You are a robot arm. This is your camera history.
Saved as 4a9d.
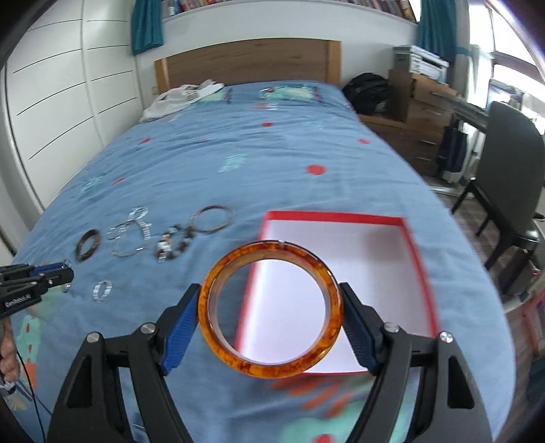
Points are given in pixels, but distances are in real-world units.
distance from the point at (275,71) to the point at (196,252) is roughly 64.1in
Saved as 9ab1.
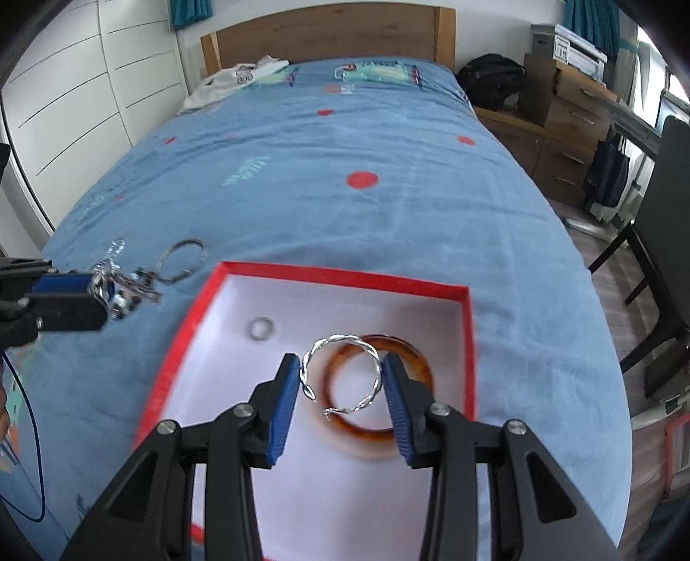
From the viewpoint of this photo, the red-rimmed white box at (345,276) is 7.8in away.
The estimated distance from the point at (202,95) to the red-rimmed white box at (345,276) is 58.7in.
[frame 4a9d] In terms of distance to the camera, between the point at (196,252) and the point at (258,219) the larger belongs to the point at (258,219).
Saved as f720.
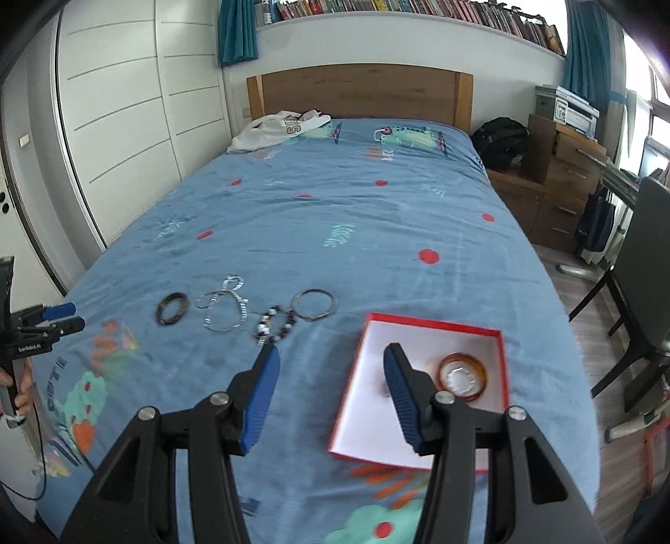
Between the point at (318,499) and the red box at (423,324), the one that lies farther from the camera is the red box at (423,324).
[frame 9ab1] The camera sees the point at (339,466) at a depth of 5.7in.
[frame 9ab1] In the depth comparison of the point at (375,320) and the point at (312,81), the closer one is the point at (375,320).
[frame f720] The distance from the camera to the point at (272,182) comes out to 33.6in.
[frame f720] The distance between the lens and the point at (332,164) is 37.4in.
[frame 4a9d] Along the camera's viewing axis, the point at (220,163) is 19.8in out.
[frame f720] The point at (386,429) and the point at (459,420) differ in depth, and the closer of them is the point at (459,420).
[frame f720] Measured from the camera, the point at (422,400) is 3.0in away.
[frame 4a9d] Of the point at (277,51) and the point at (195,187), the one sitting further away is the point at (277,51).
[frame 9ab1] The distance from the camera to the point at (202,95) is 38.4in.
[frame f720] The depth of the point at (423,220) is 24.1in.
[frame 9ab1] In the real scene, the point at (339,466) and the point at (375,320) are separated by 4.5in, point to point.
